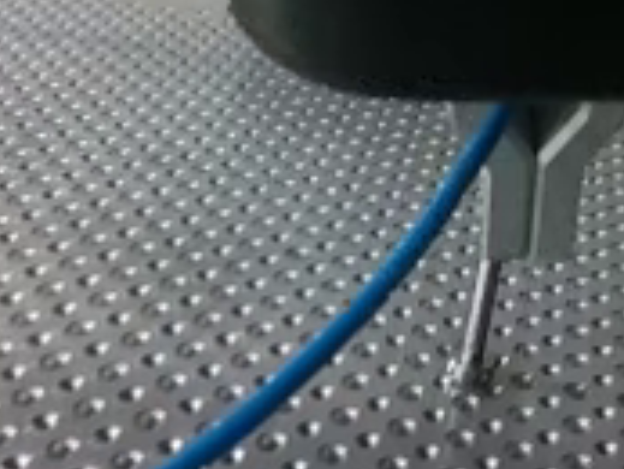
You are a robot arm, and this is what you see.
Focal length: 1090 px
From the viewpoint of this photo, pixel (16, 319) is 41 cm away.
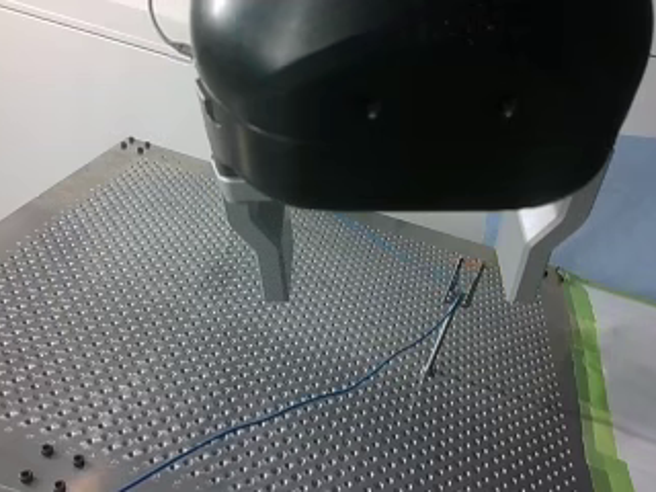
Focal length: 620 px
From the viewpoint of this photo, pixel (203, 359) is 70 cm away.
